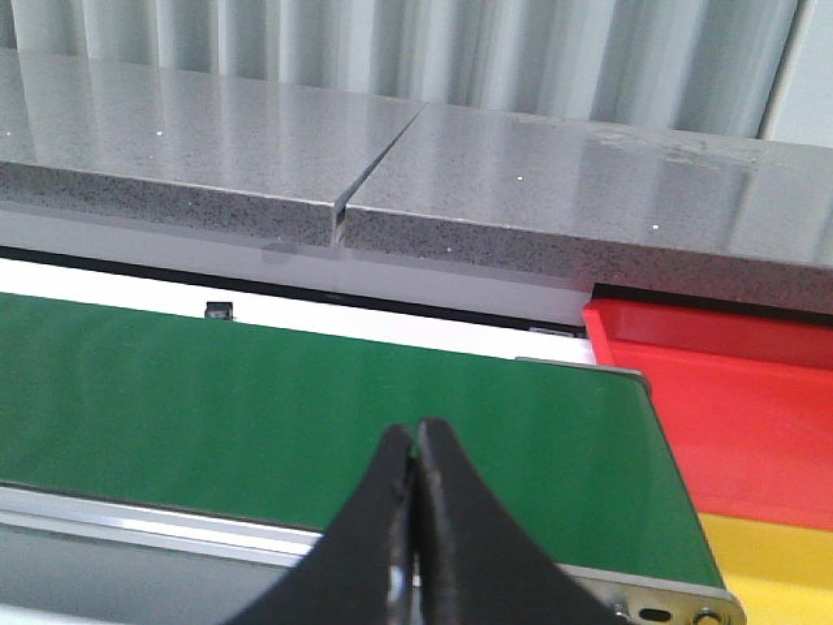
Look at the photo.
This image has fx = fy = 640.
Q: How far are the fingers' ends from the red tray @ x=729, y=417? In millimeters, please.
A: 415 millimeters.
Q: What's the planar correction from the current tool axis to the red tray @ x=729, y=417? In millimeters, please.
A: 221 millimeters right, then 171 millimeters down.
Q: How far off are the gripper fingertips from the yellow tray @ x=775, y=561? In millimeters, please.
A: 298 millimeters.
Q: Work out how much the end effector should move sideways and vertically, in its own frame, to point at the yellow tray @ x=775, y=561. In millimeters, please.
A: 180 millimeters right, then 170 millimeters down.
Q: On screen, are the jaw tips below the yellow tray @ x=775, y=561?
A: No.
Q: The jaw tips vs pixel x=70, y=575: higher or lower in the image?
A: Higher.
